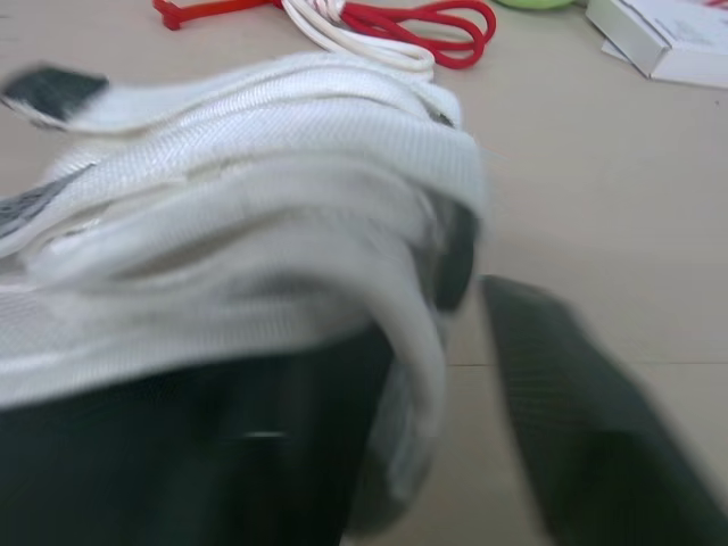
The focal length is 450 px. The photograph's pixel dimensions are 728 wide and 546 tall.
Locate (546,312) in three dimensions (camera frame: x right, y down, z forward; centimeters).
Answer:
(3.0, 0.7, 7.4)

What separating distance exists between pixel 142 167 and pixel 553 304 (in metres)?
0.07

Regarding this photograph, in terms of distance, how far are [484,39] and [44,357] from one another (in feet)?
0.80

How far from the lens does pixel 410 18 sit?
0.24 metres

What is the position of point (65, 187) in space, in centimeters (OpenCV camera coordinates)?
(-4.9, -1.4, 7.3)

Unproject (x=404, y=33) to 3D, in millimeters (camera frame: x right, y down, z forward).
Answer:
(20, -122, 230)

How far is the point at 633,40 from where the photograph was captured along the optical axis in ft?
0.96

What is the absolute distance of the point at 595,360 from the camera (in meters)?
0.07

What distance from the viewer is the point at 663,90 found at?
296mm

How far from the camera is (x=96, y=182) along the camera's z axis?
0.07m

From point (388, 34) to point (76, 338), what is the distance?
0.22 meters

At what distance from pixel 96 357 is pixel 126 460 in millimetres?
17

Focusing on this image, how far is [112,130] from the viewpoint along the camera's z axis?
0.291 feet

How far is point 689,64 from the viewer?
28.5cm

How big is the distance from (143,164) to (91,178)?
1.0 cm

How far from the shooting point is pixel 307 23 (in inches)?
8.90

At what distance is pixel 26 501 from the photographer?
0.05 meters

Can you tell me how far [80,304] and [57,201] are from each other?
0.02m
